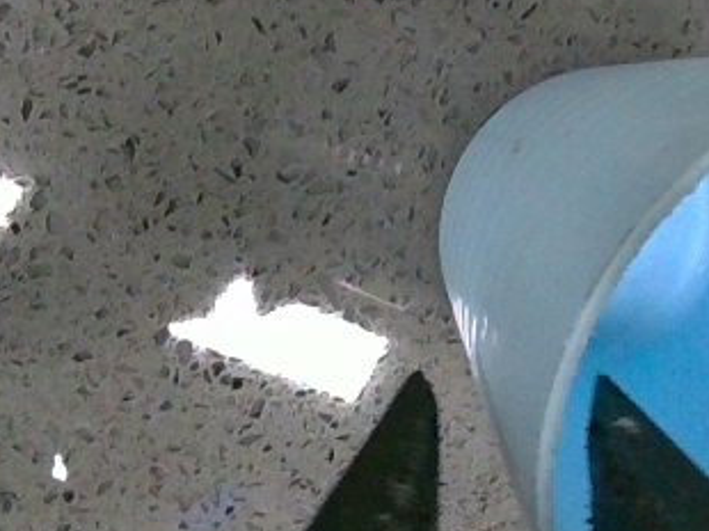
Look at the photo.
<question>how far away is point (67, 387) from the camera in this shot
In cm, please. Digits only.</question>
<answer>15.3</answer>
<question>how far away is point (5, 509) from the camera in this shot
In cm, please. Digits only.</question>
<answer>15.5</answer>
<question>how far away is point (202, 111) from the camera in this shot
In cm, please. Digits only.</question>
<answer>14.8</answer>
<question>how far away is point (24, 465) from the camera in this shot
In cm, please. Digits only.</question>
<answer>15.4</answer>
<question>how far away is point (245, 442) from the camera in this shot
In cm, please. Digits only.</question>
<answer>16.4</answer>
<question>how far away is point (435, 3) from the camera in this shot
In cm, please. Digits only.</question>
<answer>15.3</answer>
